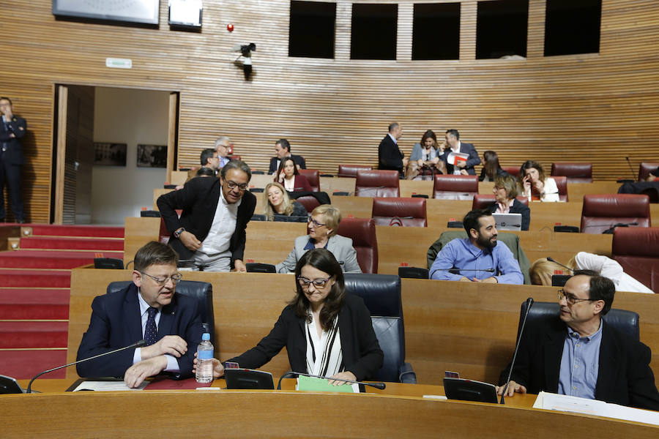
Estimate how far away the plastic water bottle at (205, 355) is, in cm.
181.1
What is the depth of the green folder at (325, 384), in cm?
159.7
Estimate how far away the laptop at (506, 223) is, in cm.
419.5
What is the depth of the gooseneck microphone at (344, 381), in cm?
174.1
